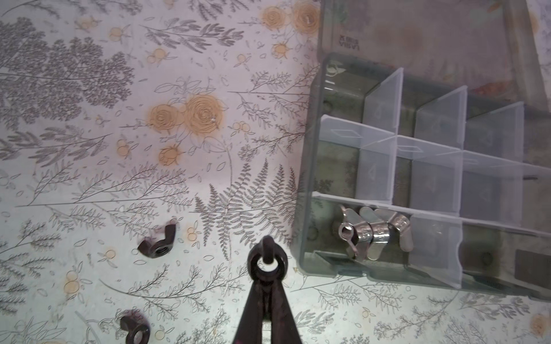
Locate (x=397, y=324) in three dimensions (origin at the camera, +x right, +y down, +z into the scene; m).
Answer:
(0.154, 0.161, 0.230)

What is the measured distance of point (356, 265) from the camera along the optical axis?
0.626 ft

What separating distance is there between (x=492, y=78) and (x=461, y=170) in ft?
0.665

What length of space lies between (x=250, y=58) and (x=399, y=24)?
0.688 ft

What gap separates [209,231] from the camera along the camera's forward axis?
0.207m

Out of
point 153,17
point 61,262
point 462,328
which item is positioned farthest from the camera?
point 462,328

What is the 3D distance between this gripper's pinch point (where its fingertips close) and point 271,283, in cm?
0.6

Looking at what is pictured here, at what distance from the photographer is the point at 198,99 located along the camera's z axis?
21.5 centimetres

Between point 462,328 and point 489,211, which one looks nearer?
point 489,211

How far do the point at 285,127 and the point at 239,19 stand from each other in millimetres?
132

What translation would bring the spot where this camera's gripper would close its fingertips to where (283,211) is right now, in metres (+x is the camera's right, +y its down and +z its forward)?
(0.018, -0.018, 0.126)

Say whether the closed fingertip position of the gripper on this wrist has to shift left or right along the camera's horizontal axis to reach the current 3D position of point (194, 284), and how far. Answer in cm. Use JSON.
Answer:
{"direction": "left", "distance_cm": 7.6}

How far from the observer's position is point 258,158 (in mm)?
220

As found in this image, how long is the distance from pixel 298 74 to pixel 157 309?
0.942 feet

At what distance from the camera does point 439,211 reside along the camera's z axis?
0.658 ft

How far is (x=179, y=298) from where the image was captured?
0.199 m

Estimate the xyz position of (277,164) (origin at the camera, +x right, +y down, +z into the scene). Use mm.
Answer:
(10, -17, 223)

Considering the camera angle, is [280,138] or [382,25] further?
[382,25]

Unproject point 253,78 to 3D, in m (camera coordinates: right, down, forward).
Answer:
(-0.017, -0.112, 0.226)

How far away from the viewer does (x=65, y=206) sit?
19.0 cm

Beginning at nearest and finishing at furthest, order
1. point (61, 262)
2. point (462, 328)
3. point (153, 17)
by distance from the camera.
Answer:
1. point (61, 262)
2. point (153, 17)
3. point (462, 328)

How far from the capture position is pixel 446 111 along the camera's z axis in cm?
21.0

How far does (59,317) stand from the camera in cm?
18.3

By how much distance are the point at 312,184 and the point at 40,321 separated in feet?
0.924

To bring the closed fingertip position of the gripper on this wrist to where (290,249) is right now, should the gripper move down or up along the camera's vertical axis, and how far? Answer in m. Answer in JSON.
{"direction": "down", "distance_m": 0.020}

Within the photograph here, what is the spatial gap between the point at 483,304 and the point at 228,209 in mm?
345
